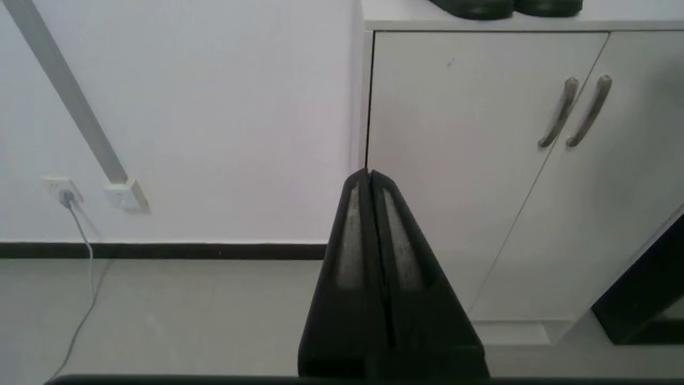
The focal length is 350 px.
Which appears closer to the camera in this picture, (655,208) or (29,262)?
(655,208)

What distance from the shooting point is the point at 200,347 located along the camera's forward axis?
3.061 feet

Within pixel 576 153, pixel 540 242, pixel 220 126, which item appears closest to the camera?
pixel 576 153

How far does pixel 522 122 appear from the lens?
46.0 centimetres

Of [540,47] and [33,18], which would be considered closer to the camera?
[540,47]

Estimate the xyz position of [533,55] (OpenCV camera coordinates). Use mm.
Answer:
(230, -168, 400)

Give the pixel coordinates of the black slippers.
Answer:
(477, 9)

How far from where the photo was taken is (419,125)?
45.8 cm

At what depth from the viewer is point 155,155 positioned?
85.2 cm

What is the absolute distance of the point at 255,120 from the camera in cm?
78.9

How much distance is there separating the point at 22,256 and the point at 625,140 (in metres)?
1.573

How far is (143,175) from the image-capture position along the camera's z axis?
0.893 m

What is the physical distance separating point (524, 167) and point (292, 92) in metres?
0.480

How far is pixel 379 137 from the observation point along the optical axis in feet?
1.538

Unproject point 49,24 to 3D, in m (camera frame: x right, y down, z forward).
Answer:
(-0.551, -0.332, 0.653)

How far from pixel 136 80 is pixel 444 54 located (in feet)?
2.121

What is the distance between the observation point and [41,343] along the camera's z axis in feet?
3.058

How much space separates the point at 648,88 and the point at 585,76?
0.096 metres
